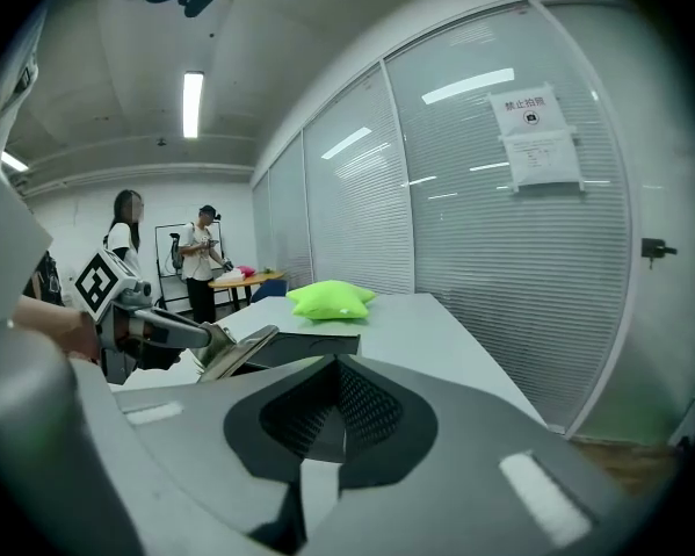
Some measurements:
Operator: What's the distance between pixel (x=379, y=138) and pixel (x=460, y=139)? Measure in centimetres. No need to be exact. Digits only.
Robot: 51
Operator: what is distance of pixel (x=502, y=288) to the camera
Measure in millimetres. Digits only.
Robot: 644
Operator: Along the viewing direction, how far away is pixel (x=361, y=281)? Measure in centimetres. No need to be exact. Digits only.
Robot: 128
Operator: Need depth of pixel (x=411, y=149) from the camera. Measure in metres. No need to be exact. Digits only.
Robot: 0.81
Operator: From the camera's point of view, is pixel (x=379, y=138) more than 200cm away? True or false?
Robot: false
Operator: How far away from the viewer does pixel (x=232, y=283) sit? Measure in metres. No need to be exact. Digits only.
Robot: 1.66
